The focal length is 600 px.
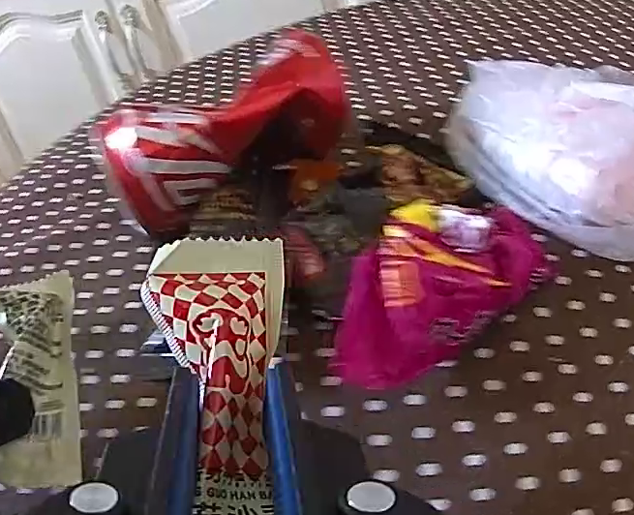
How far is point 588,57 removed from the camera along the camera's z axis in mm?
308

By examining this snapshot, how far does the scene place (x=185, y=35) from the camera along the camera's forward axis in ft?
2.627

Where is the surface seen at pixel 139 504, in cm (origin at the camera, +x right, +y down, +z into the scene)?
(-2.4, 3.5, 7.7)

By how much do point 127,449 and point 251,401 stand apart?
3.7 cm

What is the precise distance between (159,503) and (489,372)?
0.120m

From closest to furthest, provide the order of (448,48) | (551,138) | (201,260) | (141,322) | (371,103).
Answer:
(201,260), (551,138), (141,322), (371,103), (448,48)

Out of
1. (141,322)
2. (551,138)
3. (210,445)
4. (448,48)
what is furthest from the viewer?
(448,48)

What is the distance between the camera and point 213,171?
21.5 cm

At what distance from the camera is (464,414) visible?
16.4 centimetres

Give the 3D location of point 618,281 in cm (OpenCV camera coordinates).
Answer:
(10.4, 0.9, 18.8)

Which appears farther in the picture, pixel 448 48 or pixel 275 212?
pixel 448 48

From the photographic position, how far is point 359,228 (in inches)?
8.77

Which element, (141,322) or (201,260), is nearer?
(201,260)

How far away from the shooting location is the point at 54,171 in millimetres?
320

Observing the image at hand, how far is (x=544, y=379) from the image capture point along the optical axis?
0.544 feet

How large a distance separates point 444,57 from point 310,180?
160 mm

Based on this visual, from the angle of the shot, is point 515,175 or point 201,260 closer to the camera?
point 201,260

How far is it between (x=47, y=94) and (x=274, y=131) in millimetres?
861

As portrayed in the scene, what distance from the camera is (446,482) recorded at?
0.487 ft

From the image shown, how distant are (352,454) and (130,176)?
0.498 feet

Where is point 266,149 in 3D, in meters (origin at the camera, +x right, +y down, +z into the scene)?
(-0.019, -0.041, 0.224)

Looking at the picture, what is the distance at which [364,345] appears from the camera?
0.165 m

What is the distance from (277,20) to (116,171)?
2.026ft
